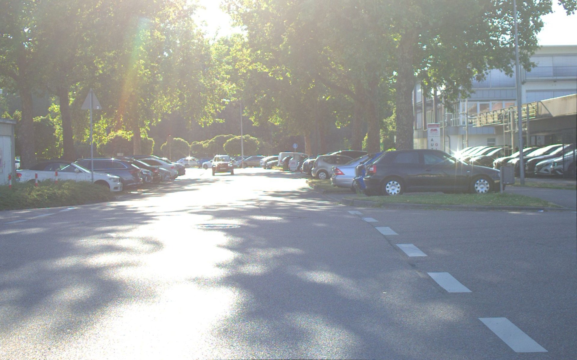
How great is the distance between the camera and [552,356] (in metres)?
7.97

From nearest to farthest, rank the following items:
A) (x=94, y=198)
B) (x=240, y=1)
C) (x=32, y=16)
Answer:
(x=94, y=198) → (x=32, y=16) → (x=240, y=1)

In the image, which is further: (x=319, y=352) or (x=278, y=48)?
(x=278, y=48)

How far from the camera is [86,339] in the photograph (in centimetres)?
833

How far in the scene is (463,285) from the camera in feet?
37.6

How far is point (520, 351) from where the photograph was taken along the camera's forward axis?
8010 millimetres

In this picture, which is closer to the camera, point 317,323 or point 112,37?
point 317,323

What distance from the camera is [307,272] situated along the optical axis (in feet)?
41.1

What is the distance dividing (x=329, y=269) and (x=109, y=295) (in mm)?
3103

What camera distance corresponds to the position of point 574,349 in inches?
319

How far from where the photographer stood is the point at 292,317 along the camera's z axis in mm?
9482

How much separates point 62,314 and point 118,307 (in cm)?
64

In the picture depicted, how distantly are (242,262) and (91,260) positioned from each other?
6.65ft

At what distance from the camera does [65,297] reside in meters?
10.6

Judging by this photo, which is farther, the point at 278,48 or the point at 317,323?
the point at 278,48

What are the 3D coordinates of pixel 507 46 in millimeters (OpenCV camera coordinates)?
(9608, -5614, 44780)

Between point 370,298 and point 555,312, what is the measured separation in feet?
6.20

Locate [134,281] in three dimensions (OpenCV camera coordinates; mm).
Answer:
(-1710, 1179, 11599)

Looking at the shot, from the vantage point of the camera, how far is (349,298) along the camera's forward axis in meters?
10.6

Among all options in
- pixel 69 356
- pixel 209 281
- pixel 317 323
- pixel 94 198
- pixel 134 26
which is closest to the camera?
pixel 69 356

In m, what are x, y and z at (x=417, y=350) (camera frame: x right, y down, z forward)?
(1.03, 1.37, 8.14)

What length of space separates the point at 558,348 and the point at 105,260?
7.06 meters

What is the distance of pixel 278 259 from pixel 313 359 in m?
5.98
